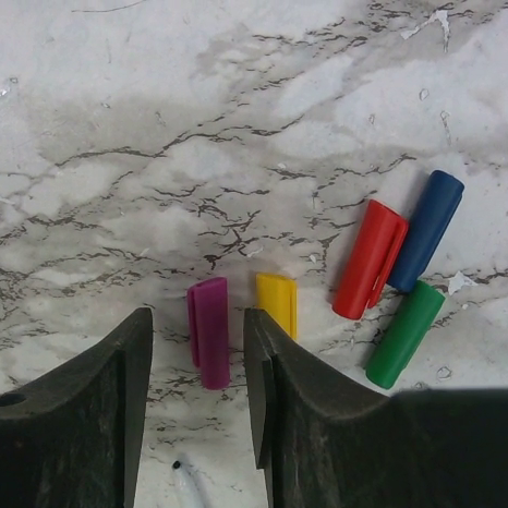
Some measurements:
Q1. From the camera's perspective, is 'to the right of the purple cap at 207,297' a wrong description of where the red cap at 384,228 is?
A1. no

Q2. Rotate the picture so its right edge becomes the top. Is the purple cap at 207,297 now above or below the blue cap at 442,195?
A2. below

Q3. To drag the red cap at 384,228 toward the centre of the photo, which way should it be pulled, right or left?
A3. left

